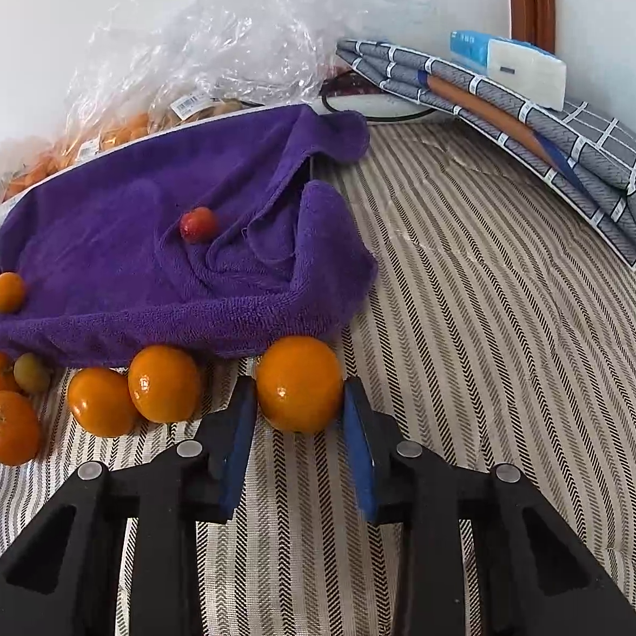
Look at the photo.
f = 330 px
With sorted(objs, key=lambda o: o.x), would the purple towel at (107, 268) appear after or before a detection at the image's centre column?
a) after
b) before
b)
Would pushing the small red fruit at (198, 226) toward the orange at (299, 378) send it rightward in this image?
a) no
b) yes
b)
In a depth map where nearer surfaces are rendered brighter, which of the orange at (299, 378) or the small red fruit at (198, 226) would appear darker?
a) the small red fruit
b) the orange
a)
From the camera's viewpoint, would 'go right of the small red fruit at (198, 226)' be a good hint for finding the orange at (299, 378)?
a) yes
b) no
a)
